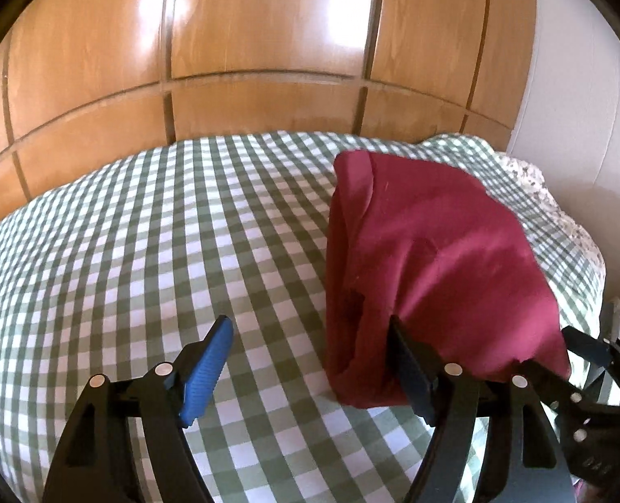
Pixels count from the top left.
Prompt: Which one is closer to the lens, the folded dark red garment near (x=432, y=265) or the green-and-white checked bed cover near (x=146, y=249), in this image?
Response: folded dark red garment

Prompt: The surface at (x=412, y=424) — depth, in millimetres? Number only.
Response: 126

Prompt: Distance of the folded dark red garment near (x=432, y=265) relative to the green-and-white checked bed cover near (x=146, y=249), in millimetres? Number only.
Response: 252

